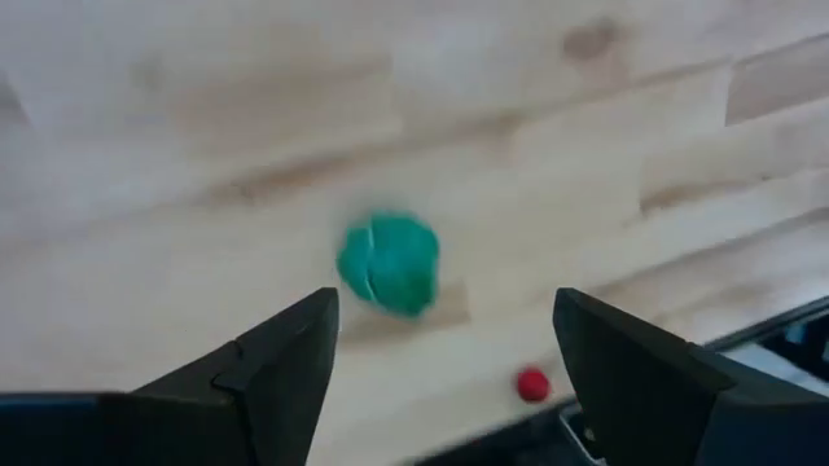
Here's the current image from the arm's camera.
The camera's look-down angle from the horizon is 63°.
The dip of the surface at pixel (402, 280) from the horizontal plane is 6°.
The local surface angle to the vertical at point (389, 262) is 64°.
